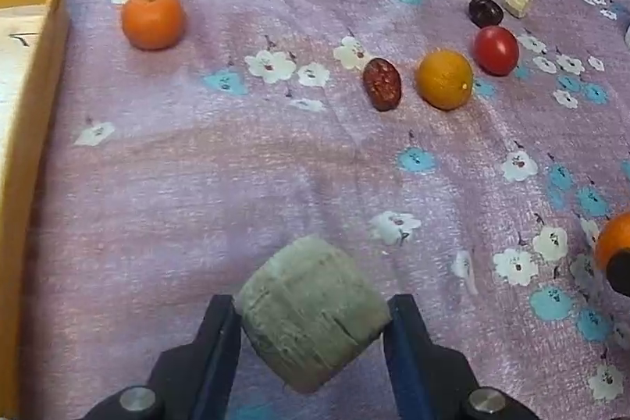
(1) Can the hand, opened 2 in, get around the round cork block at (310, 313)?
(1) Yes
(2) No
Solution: 1
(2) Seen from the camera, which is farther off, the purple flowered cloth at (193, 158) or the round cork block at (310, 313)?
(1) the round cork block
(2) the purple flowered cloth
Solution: 2
